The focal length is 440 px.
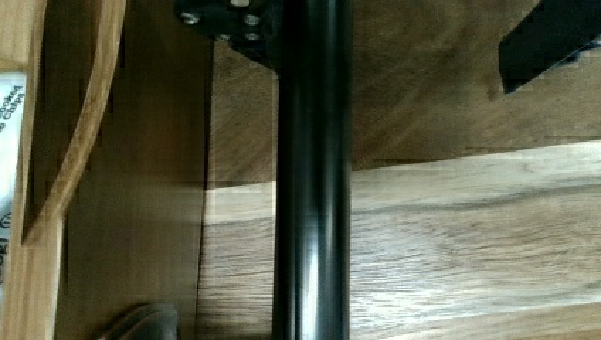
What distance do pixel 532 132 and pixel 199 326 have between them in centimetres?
15.9

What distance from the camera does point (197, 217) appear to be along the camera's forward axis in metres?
0.182

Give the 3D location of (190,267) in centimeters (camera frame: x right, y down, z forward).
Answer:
(-4.6, 4.0, 17.4)

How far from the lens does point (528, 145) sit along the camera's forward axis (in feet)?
0.590

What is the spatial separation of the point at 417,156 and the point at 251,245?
7.9 centimetres

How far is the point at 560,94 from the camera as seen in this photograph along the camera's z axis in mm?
181

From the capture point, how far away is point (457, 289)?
17.7 cm

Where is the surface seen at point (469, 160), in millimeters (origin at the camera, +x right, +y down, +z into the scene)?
(67, -2, 181)

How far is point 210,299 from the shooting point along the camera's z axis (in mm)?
184

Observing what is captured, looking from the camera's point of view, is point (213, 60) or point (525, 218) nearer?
point (525, 218)

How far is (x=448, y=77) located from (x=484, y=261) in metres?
0.077

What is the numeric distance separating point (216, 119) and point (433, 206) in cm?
10.0

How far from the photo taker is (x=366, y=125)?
0.613 ft

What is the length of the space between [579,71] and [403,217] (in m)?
0.095

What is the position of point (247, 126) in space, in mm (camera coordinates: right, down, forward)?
(-26, -17, 191)

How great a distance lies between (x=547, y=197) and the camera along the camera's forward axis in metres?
0.177

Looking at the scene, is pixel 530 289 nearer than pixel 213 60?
Yes

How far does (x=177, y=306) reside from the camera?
16.2cm

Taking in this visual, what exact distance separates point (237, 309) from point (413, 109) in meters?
0.112

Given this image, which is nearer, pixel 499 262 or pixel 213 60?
pixel 499 262

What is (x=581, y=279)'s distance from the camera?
17.3 cm
